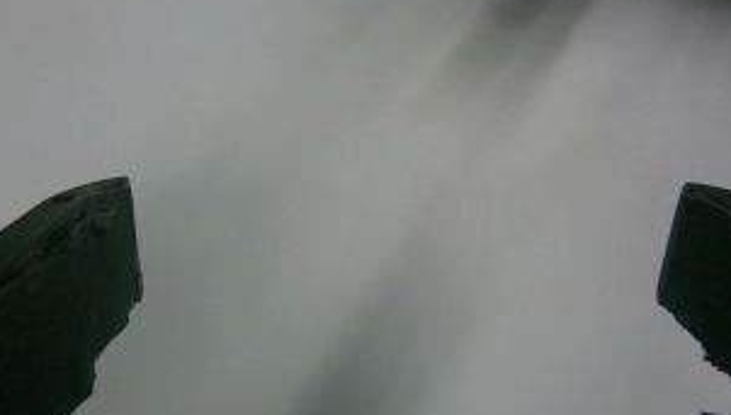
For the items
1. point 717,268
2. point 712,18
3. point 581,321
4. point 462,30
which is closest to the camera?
point 717,268

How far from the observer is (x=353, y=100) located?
225 mm

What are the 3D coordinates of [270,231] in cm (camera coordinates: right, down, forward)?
(-3.5, 0.9, 19.4)

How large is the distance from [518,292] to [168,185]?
13.6cm

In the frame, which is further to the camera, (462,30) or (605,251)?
(462,30)

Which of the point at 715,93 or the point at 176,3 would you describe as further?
the point at 715,93

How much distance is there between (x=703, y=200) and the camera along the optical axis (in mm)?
81

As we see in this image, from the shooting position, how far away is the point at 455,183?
21.4cm

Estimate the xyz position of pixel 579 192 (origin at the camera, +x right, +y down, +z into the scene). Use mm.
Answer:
(89, -6, 221)

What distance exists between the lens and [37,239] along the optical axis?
6.5 centimetres

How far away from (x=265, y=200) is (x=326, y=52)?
0.079 m

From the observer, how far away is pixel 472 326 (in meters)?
0.190

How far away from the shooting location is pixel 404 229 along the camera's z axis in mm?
202

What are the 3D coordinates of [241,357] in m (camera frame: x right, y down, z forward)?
(-0.041, 0.049, 0.173)

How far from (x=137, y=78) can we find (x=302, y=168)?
0.081m

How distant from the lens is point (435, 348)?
0.605ft

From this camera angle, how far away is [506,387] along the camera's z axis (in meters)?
0.183

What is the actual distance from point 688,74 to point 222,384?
0.844ft

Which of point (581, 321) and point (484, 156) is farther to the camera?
point (484, 156)

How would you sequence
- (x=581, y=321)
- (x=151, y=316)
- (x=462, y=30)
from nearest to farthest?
1. (x=151, y=316)
2. (x=581, y=321)
3. (x=462, y=30)

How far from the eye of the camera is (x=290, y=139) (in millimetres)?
212

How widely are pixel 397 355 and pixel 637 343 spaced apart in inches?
3.51

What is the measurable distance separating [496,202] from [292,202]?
3.21 inches
